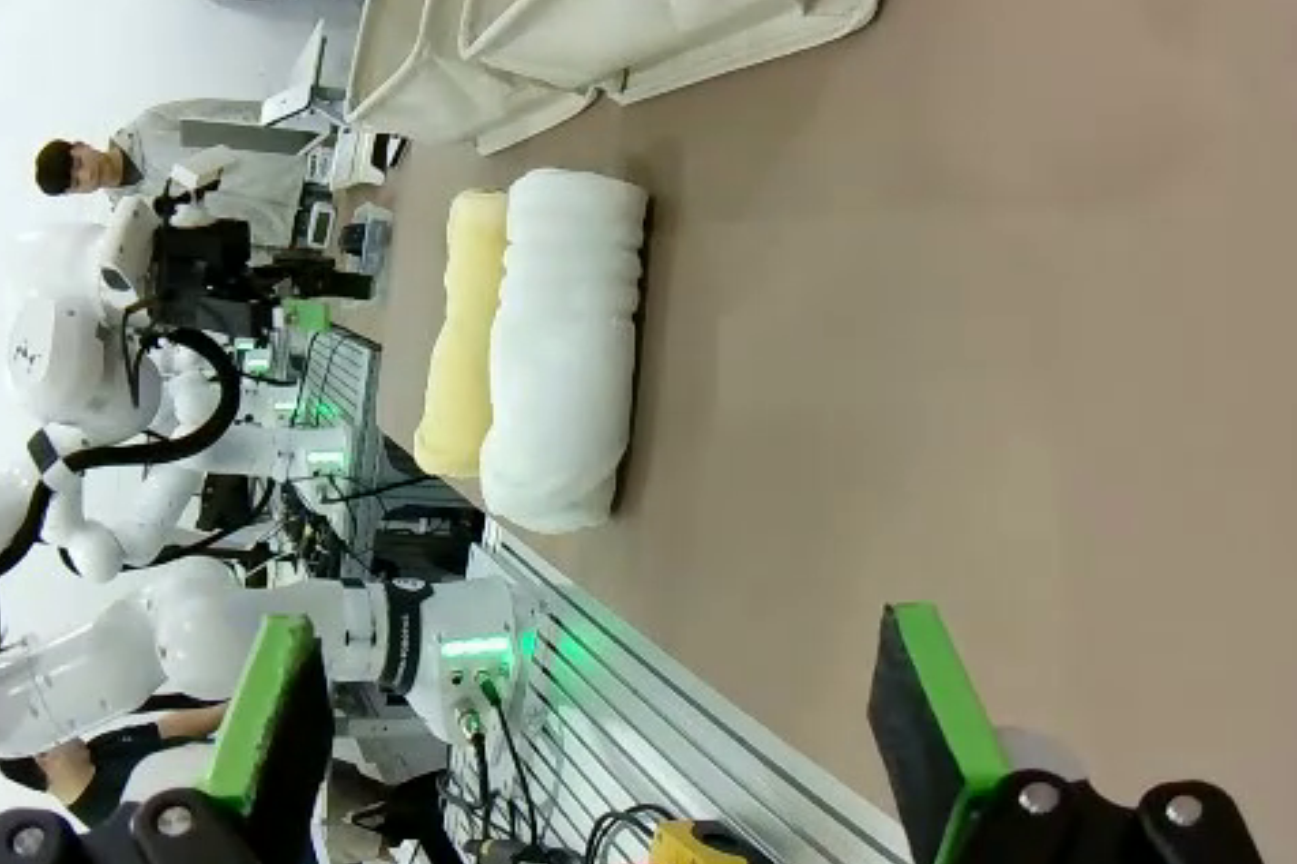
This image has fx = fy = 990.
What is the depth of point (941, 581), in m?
0.350
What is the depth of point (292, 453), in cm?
208.9
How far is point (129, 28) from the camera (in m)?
4.706
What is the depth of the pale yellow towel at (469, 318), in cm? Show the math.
Real size ≈ 20.8 cm
Edge pixels: (446, 476), (489, 190)
Size in pixels = √((489 - 446)² + (476 - 190)²) = 289 px
Depth = focal length · real size / size in pixels = 990 · 20.8 / 289 = 71.3 cm
